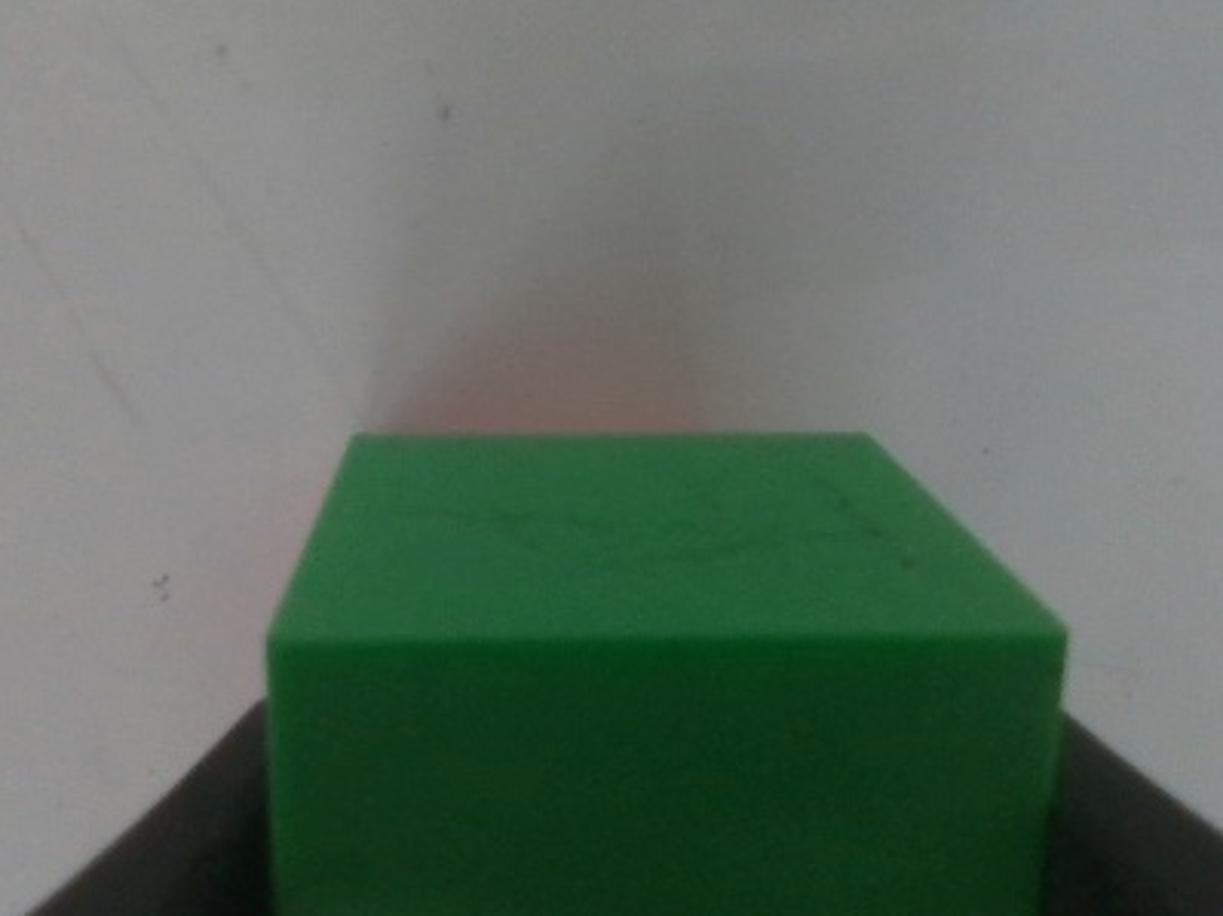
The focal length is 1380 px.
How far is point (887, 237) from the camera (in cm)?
19.3
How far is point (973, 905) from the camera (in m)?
0.105
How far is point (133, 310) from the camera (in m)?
0.185
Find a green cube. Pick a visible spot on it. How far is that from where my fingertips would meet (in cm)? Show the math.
Where the fingertips would meet: at (647, 775), depth: about 11.9 cm
Green cube: at (663, 684), depth: about 10.1 cm
Ahead = object depth - fingertip depth = 10.1 - 11.9 = -1.8 cm
Right of the fingertips: about 0.1 cm
Down from the fingertips: about -1.1 cm
Distance = sqrt(ahead^2 + right^2 + down^2) = sqrt((-1.8)^2 + 0.1^2 + (-1.1)^2) = 2.1 cm
